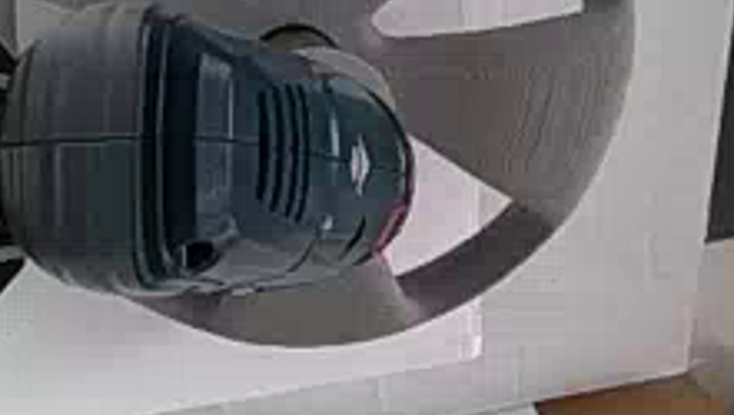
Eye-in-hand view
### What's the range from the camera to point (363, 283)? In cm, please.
Approx. 35.6 centimetres.

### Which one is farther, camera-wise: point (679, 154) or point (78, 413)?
Point (679, 154).

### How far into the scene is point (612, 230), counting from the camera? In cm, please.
Approx. 119.6 centimetres.

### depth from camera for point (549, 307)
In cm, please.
Approx. 124.1 centimetres.

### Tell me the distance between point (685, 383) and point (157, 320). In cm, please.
Approx. 120.5 centimetres.

